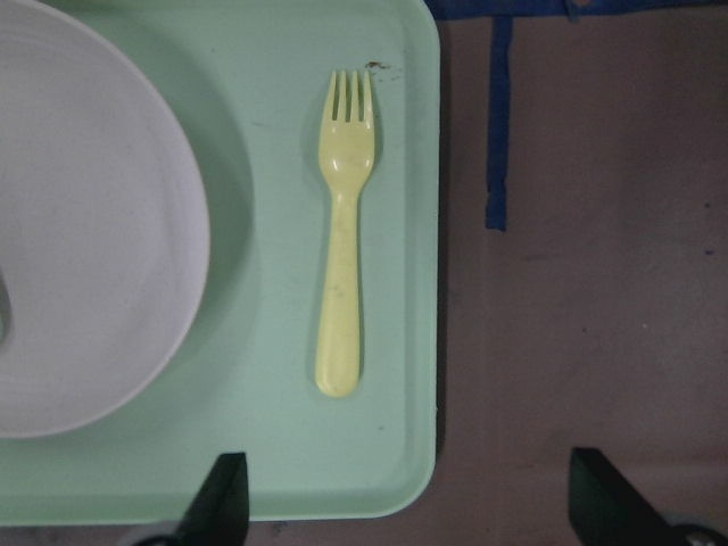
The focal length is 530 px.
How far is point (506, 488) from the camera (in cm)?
29.9
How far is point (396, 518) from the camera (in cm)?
30.2
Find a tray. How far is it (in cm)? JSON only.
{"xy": [241, 67], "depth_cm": 25.8}
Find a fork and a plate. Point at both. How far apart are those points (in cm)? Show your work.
Fork: pixel (347, 127), depth ≈ 25.4 cm
Plate: pixel (105, 232), depth ≈ 26.9 cm
Difference in the image plane ≈ 13.4 cm
Depth difference = 26.9 - 25.4 = 1.5 cm
Straight-line distance = √(difference in the image plane² + depth difference²) = √(13.4² + 1.5²) = 13.5 cm
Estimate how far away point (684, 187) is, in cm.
26.9
